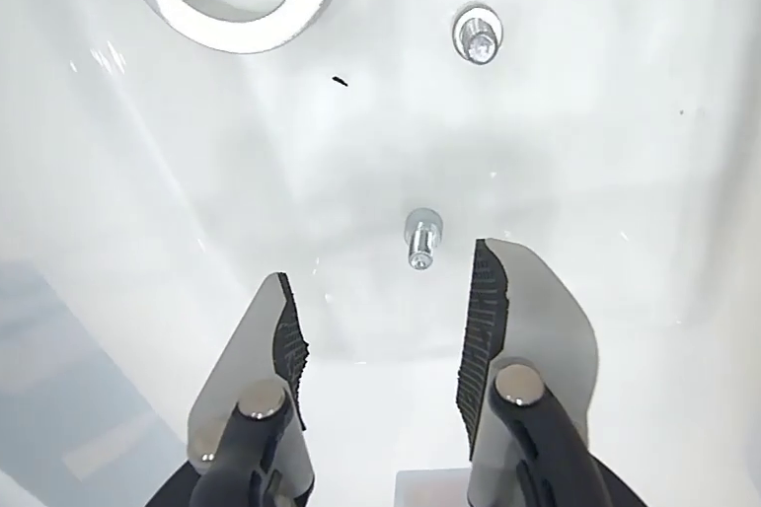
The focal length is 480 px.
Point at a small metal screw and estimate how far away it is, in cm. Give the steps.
Position in the image: (425, 234)
Endpoints: (423, 208), (423, 269)
Size in the image = 269 - 208 = 61 px
Real size: about 2.0 cm
Distance = focal length * real size / size in the image = 480 * 2.0 / 61 = 15.7 cm
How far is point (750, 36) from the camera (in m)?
0.117
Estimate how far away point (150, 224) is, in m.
0.163
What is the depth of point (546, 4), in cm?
11.6
